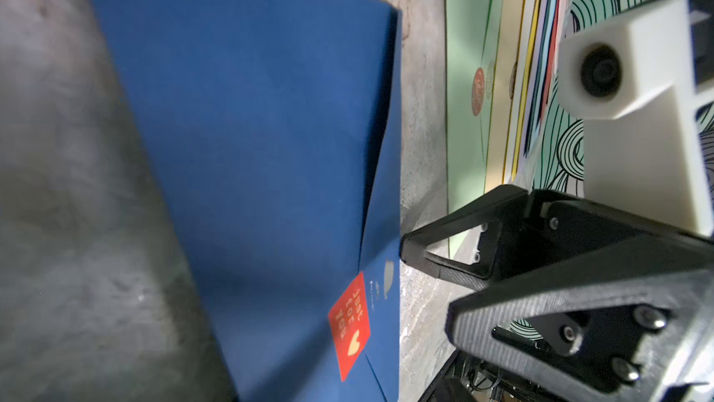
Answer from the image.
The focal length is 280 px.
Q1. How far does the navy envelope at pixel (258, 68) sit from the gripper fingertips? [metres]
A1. 0.095 m.

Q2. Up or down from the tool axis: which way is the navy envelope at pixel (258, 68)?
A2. Up.

